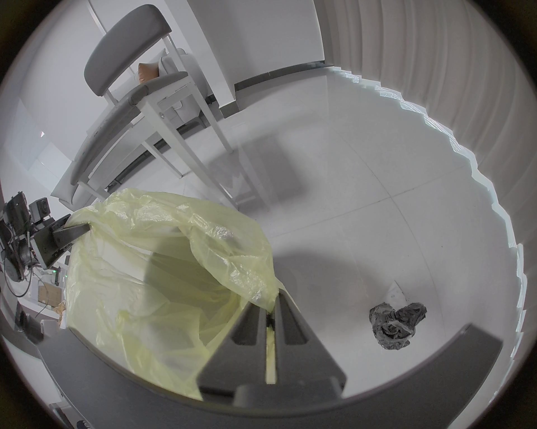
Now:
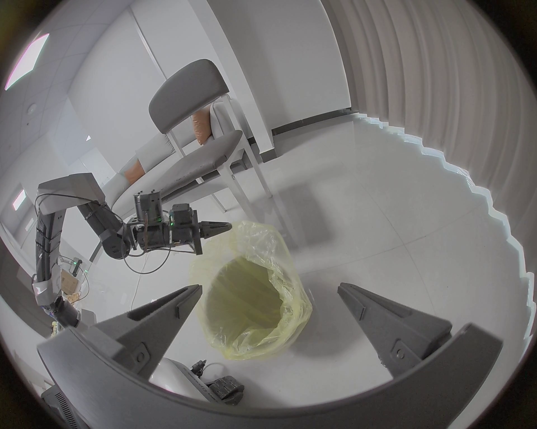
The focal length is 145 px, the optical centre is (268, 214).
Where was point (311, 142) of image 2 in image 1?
[278, 93]
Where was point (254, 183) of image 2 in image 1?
[213, 140]
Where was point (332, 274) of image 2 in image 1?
[308, 234]
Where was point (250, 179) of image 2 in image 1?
[210, 137]
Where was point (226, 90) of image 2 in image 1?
[168, 30]
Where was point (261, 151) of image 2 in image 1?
[220, 105]
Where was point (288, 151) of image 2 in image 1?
[253, 104]
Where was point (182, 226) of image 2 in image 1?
moved
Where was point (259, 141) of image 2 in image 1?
[218, 95]
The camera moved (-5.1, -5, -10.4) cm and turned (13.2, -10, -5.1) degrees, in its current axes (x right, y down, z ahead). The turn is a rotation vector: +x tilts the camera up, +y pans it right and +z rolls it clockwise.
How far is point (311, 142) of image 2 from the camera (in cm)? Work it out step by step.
Same point in image 1: (278, 93)
Lens distortion: too large to triangulate
Depth ~ 124.0 cm
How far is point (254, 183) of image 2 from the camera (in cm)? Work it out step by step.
Same point in image 1: (213, 140)
Lens distortion: too large to triangulate
Depth ~ 107.8 cm
